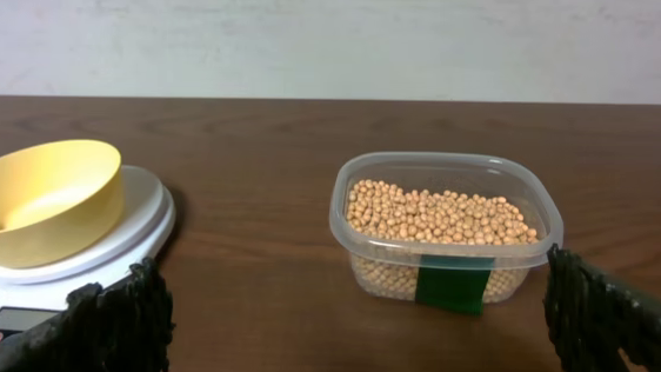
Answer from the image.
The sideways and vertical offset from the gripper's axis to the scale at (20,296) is 23.5 cm left and 13.0 cm down.
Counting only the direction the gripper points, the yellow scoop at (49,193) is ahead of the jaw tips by 20.8 cm.
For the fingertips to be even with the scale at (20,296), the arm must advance 13.2 cm.
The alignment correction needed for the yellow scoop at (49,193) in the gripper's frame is 25.6 cm left and 8.9 cm down.
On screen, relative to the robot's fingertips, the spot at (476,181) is higher.
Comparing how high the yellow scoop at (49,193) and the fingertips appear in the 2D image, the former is higher.
